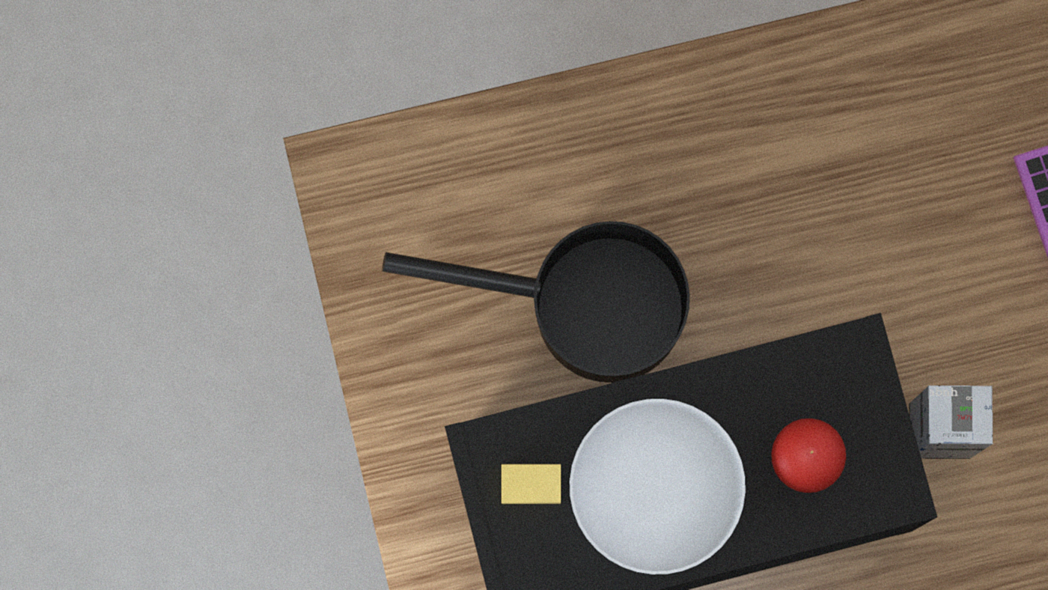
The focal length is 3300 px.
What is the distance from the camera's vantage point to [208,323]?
4.32 m

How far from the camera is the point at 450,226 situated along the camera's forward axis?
3703 mm

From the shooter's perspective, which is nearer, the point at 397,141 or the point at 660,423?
the point at 660,423

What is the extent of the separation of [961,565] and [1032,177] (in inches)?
17.34

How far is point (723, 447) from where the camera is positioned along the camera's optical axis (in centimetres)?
338.7

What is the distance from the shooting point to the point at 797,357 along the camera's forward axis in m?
3.43

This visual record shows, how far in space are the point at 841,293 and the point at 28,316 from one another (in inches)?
46.65

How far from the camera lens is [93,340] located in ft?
14.16

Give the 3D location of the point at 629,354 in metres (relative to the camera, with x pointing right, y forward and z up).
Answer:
(0.118, 3.678, -0.066)

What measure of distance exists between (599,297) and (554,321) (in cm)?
5.7

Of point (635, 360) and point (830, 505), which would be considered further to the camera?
point (635, 360)

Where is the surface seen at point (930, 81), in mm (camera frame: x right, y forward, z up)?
(457, 3721, 241)

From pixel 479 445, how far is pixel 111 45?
1.18 metres

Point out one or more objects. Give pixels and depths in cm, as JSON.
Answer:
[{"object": "box", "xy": [952, 421], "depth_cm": 347.7}, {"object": "bowl", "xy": [657, 486], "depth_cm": 341.3}]

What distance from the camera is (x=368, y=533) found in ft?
14.05

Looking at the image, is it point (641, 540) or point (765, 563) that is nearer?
point (641, 540)

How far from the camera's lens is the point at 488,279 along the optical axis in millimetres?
3589

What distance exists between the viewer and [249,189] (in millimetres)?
4342
